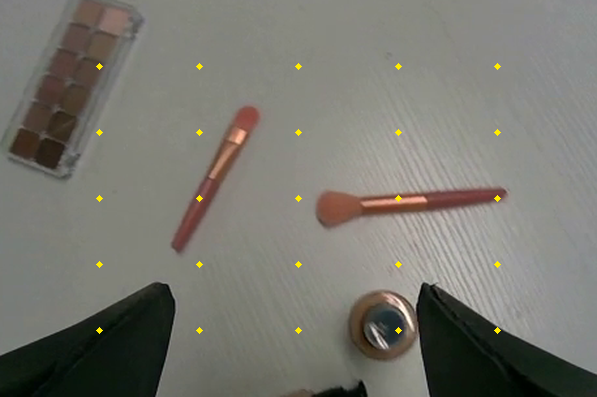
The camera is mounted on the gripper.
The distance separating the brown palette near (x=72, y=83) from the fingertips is thirty centimetres.
